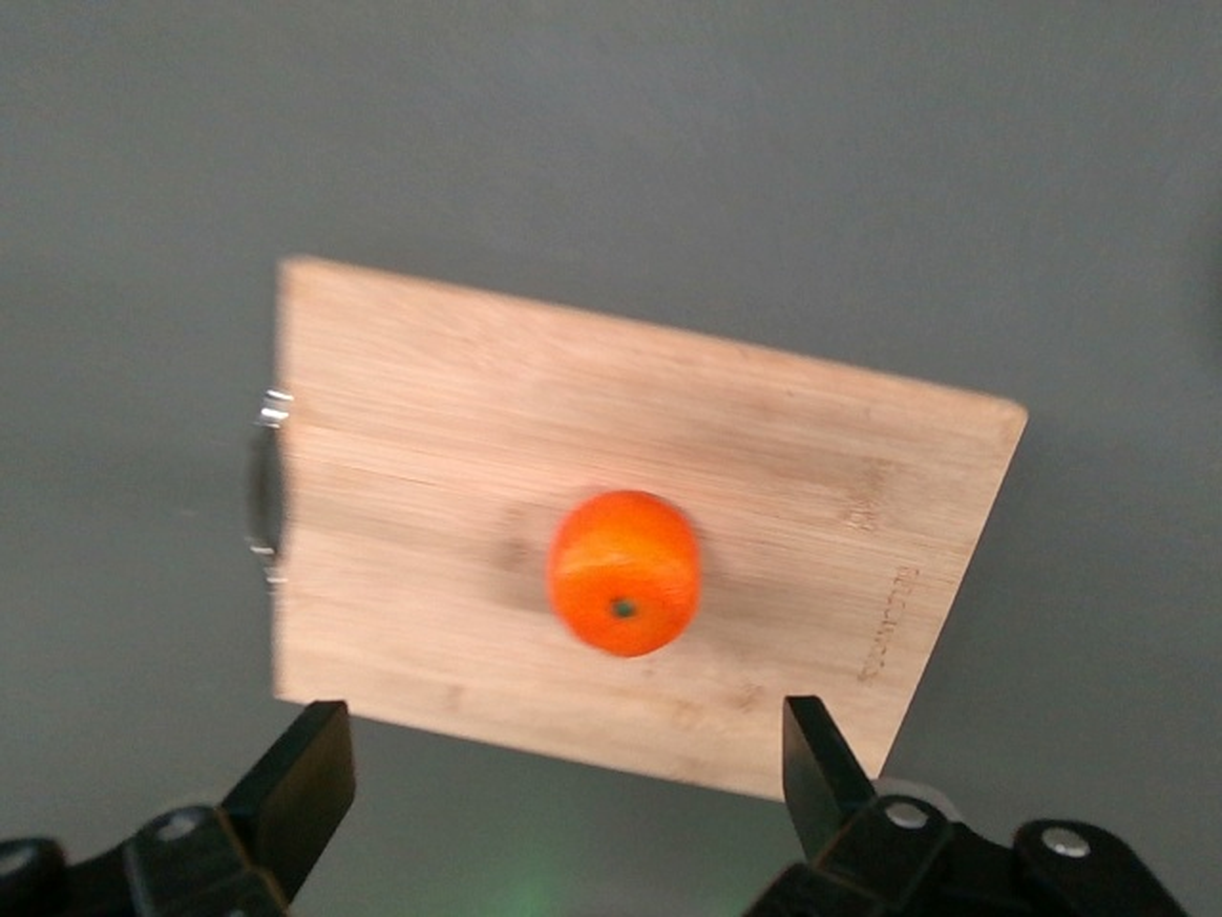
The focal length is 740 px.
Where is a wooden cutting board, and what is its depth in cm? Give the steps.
Location: (455, 415)
Edges: (288, 477), (947, 609)
Span in the image = sqrt((947 - 288)^2 + (609 - 477)^2) = 672 px
True span ≈ 32.6 cm
Depth = focal length * true span / span in the image = 740 * 32.6 / 672 = 35.9 cm
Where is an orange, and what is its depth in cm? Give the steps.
Location: (625, 553)
Edges: (623, 491), (623, 656)
Span in the image = 656 - 491 = 165 px
True span ≈ 7.1 cm
Depth = focal length * true span / span in the image = 740 * 7.1 / 165 = 31.8 cm
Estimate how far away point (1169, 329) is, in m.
0.317
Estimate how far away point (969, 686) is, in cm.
38.5
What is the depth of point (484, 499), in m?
0.353
